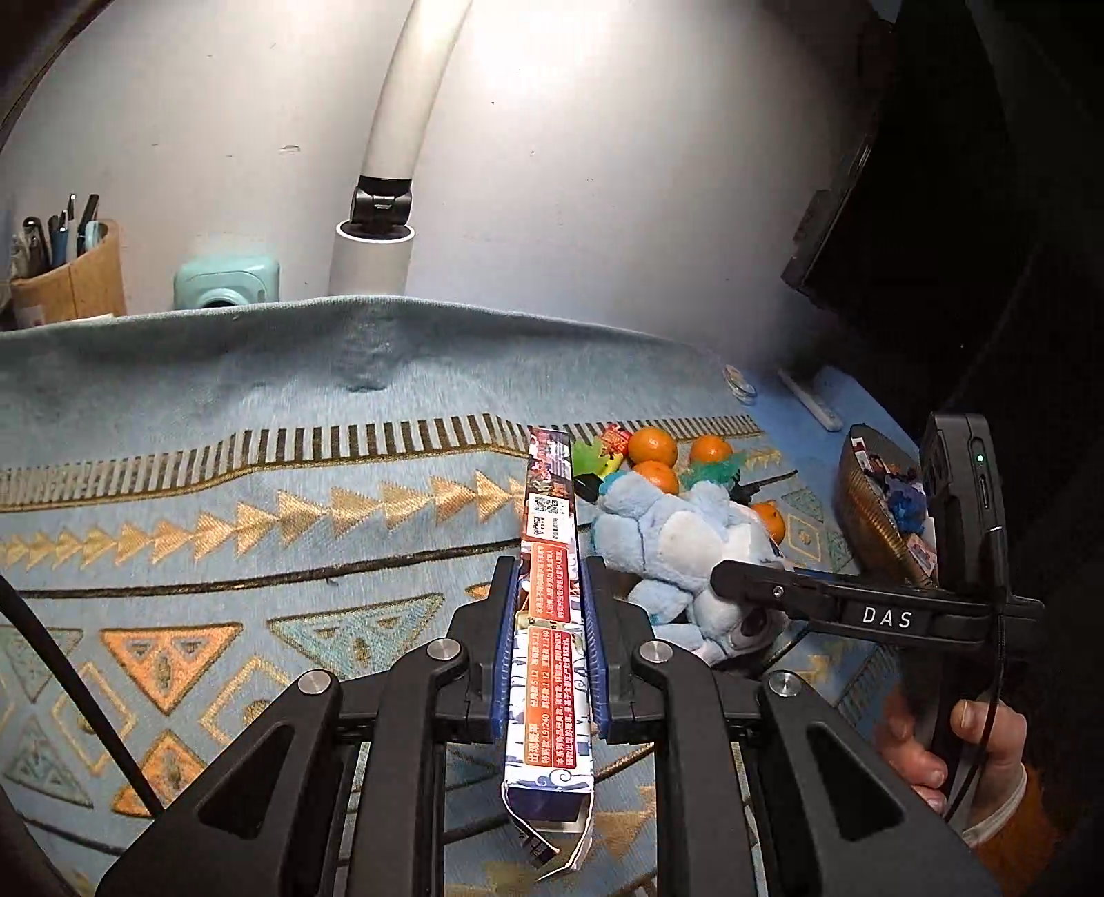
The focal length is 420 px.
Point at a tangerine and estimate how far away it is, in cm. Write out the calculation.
Position in the image: (649, 444)
Endpoints: (628, 444), (677, 448)
Size in the image = √((677 − 628)² + (448 − 444)²) = 49 px
True size ≈ 3.5 cm
Depth = focal length × true size / size in the image = 420 × 3.5 / 49 = 30.0 cm
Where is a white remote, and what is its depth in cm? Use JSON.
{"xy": [806, 397], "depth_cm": 55.8}
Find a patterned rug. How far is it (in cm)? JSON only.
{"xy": [239, 499], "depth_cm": 17.6}
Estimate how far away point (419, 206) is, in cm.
25.2
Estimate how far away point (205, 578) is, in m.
0.149
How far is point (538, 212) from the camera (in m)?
0.292
